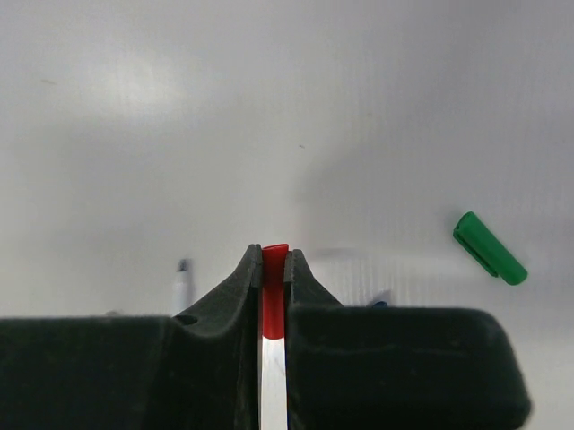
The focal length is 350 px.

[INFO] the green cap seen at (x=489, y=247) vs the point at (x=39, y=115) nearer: The green cap seen at (x=489, y=247)
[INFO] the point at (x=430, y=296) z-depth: 18.4 centimeters
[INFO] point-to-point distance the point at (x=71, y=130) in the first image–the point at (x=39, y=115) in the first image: 2.1 centimeters
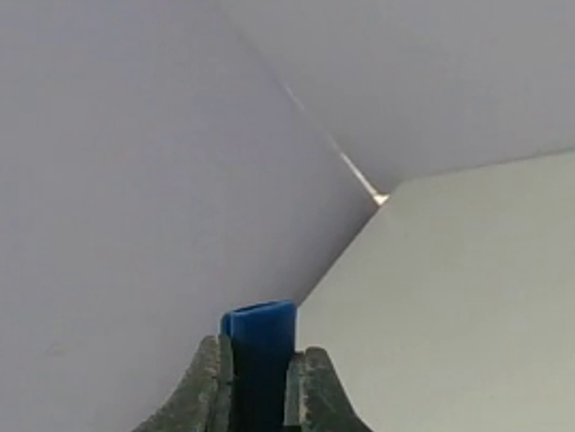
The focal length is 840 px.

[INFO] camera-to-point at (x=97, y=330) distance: 82.4 centimeters
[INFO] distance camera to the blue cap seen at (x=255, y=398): 14.4 centimeters
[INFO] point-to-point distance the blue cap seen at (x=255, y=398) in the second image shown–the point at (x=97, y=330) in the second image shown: 70.8 centimeters
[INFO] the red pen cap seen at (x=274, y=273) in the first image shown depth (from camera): 14.2 centimeters
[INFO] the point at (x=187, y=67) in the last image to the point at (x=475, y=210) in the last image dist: 33.7 centimeters
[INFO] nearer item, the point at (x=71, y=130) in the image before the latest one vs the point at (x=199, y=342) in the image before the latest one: The point at (x=199, y=342) in the image before the latest one
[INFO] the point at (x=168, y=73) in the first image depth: 18.5 centimeters
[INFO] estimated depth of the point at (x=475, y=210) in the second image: 79.1 centimeters
